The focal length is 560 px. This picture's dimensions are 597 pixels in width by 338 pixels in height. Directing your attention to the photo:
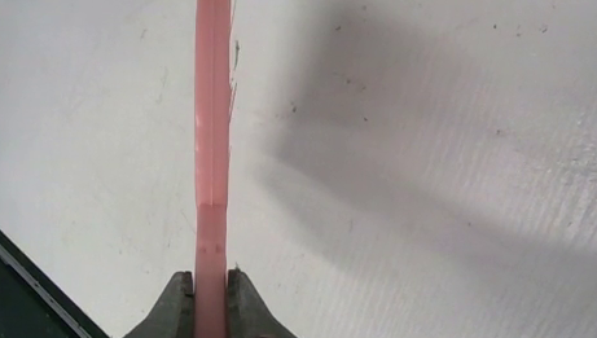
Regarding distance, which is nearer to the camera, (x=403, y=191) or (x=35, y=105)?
(x=403, y=191)

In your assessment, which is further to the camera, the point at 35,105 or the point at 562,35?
the point at 35,105

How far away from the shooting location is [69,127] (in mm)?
450

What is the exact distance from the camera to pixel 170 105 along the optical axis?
1.228ft

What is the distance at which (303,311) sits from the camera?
30.7cm

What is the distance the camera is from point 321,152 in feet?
0.995

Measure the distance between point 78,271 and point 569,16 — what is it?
0.379 metres

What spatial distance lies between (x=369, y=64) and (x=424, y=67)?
0.093 feet

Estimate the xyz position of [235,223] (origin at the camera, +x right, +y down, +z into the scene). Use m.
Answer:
(-0.040, 0.033, 0.338)

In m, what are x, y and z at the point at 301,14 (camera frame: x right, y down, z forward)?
(-0.001, -0.084, 0.313)

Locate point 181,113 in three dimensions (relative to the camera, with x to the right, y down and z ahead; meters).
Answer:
(-0.079, -0.038, 0.367)

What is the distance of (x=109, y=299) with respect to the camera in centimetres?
41.2

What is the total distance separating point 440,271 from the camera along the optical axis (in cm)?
26.4

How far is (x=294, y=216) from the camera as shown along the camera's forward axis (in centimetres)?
31.3

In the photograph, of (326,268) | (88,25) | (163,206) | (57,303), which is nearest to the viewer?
(326,268)

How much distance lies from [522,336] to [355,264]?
0.270ft

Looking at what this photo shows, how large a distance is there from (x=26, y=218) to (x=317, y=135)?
0.332m

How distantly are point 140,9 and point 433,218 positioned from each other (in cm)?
25.6

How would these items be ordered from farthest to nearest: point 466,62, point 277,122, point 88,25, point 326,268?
point 88,25
point 277,122
point 326,268
point 466,62

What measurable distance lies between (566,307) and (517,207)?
44mm

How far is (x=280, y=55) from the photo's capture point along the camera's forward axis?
32.1 cm

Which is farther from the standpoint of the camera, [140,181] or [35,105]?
[35,105]

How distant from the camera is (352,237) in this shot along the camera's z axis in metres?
0.291
